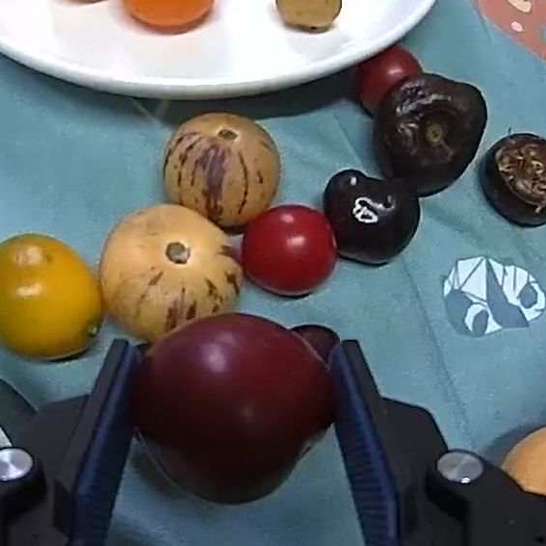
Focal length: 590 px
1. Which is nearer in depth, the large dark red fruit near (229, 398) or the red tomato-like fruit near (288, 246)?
The large dark red fruit.
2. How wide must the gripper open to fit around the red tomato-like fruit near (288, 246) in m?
0.031 meters.
